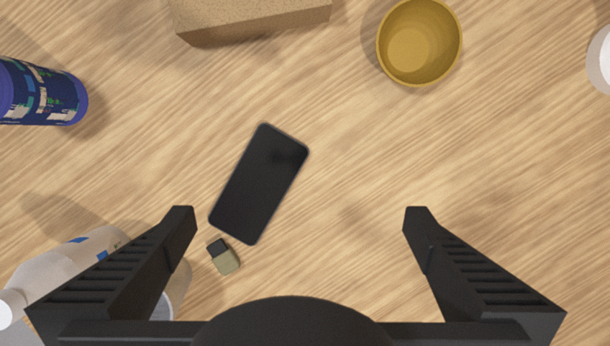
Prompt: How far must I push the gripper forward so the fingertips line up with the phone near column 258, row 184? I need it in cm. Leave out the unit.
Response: 20.4

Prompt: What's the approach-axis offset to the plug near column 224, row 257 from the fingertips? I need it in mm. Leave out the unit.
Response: 170

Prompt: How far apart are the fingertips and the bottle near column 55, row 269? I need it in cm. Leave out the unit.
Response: 28.3

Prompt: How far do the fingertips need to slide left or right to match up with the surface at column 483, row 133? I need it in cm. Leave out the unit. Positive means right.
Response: +22.4

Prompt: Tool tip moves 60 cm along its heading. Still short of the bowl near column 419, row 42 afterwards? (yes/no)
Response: no

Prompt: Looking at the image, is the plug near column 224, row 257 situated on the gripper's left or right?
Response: left

